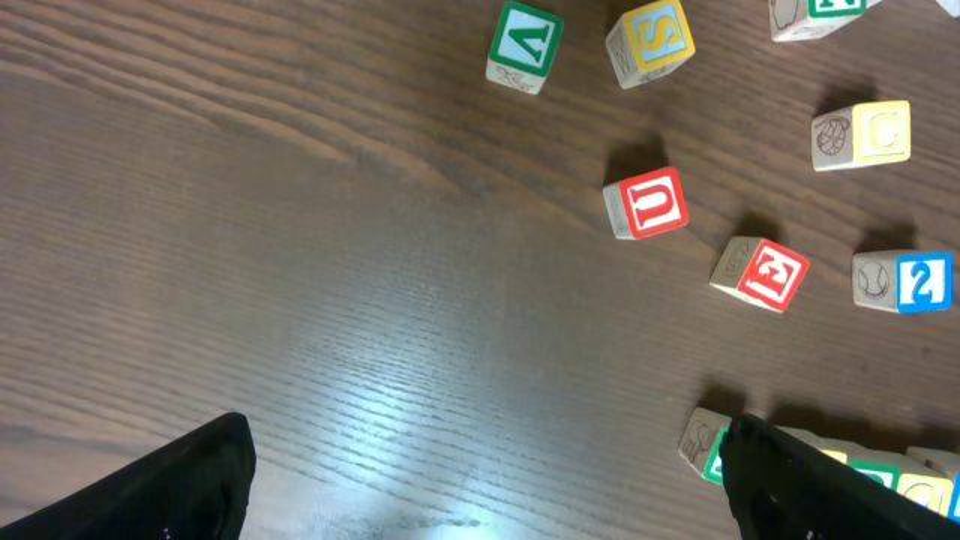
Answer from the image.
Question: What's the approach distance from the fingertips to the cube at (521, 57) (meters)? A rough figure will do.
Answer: 0.18m

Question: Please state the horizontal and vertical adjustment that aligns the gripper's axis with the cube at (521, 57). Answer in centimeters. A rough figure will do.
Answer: 2cm to the right and 6cm up

